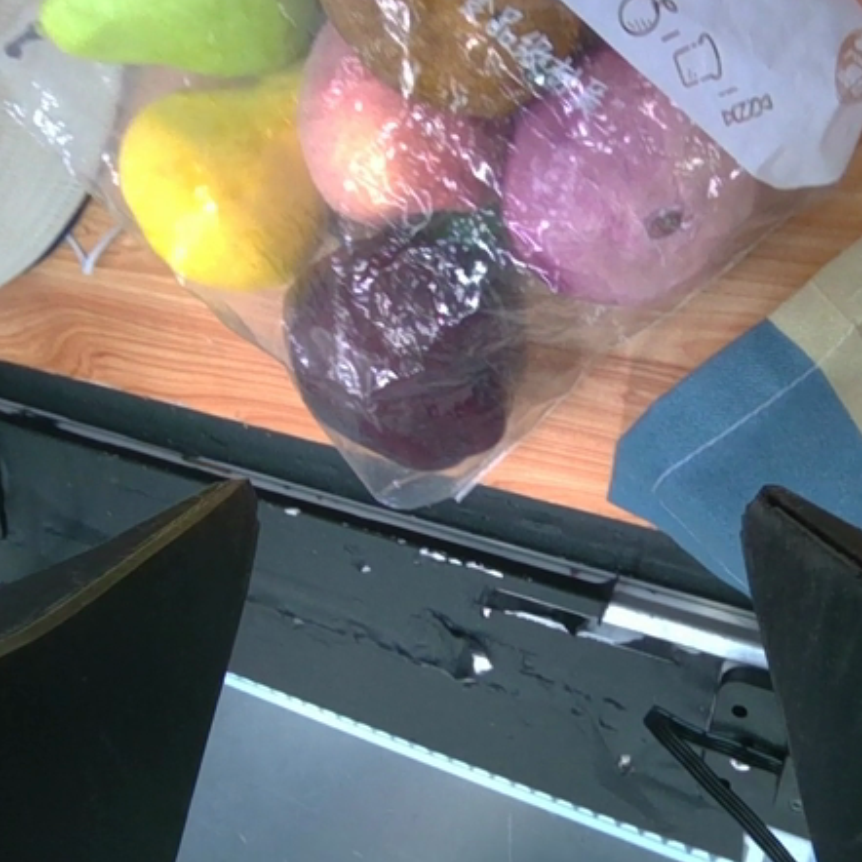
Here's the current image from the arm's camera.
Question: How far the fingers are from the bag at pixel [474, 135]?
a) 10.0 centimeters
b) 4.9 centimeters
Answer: a

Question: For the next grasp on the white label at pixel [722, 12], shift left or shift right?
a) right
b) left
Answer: a

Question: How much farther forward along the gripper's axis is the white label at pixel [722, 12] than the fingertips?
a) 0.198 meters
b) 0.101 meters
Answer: b

